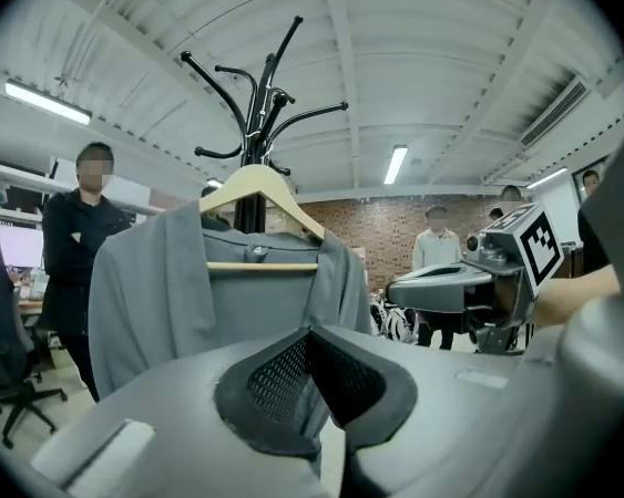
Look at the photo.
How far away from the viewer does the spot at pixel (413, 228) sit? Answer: 3.17 m
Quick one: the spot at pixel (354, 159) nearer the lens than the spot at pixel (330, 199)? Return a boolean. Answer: true
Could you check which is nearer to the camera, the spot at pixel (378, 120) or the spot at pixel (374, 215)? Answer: the spot at pixel (378, 120)
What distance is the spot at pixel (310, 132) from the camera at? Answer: 1.96 m
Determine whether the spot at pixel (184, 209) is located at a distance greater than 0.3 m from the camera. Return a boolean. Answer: false
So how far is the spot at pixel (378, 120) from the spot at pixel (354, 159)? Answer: 0.76 m
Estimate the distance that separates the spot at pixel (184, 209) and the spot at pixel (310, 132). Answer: 2.35 m
